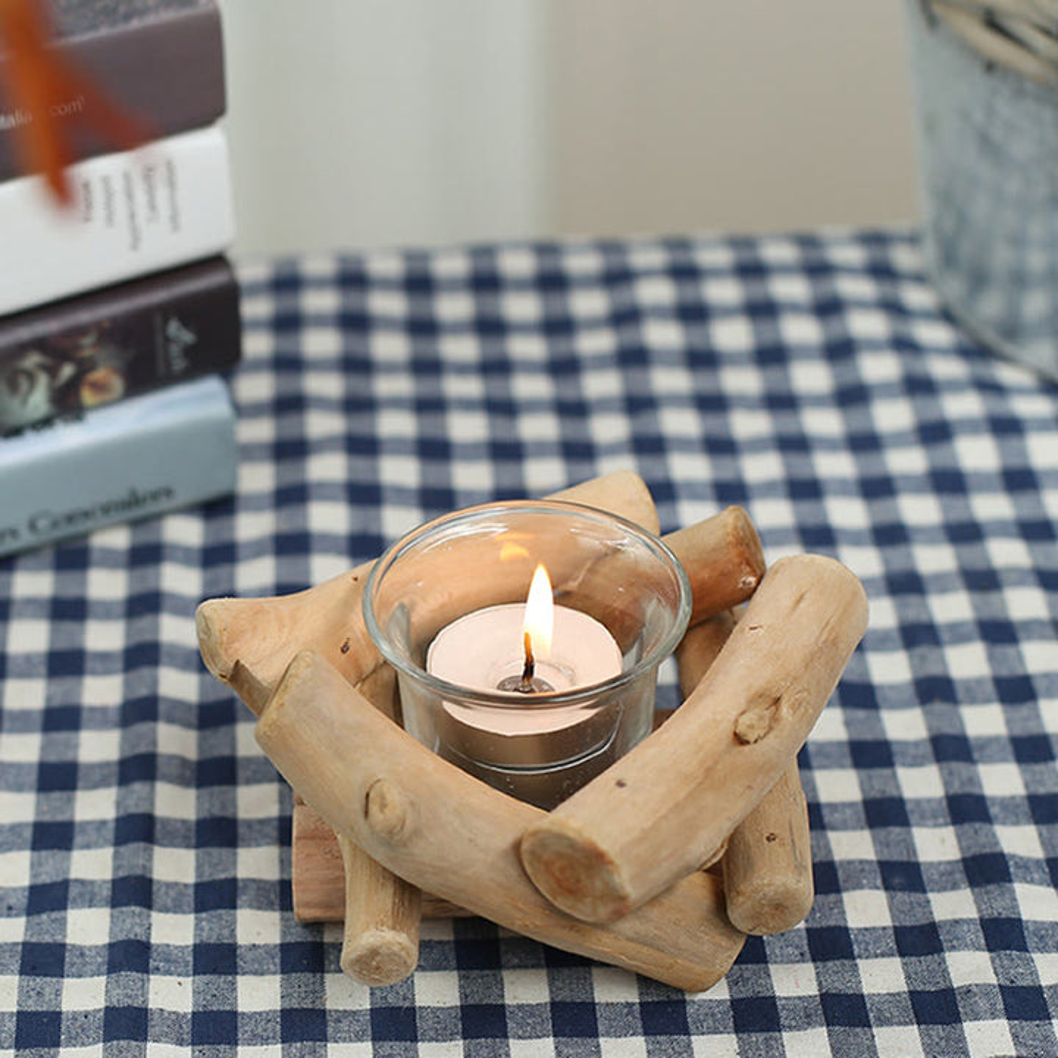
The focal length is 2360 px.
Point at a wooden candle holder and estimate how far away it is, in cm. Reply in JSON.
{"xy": [603, 842], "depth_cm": 41.4}
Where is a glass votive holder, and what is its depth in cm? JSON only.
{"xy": [513, 669], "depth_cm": 46.7}
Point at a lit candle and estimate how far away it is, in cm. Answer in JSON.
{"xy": [526, 691], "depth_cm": 45.7}
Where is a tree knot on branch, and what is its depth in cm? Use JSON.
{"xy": [387, 811], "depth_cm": 42.4}
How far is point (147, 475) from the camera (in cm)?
59.0
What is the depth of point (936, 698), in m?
0.542
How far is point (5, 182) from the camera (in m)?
0.536
